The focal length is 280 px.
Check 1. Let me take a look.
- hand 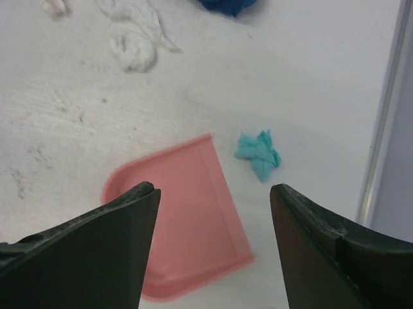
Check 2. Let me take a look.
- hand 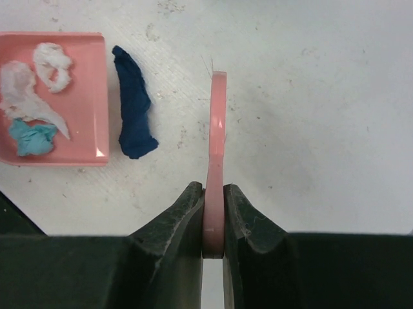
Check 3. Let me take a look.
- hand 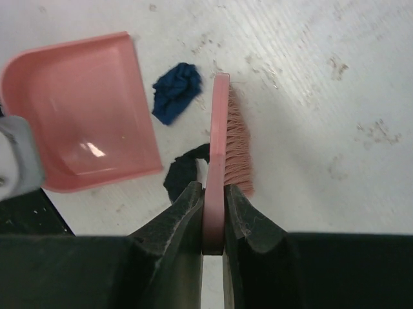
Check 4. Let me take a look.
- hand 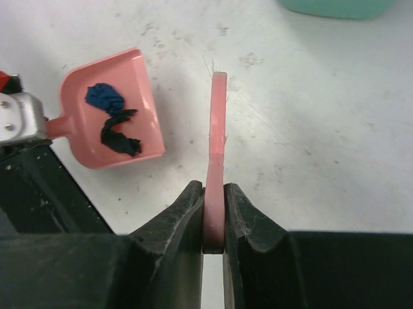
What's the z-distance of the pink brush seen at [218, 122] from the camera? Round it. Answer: 17 cm
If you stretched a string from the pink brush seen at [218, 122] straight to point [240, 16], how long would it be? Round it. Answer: 34 cm
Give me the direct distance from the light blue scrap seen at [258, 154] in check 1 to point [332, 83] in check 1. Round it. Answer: 13 cm
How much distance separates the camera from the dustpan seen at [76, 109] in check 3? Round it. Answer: 31 cm
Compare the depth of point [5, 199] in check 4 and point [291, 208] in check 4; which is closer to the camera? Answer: point [291, 208] in check 4
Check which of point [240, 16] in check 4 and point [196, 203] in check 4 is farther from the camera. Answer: point [240, 16] in check 4
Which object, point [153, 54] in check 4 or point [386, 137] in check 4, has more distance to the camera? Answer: point [153, 54] in check 4
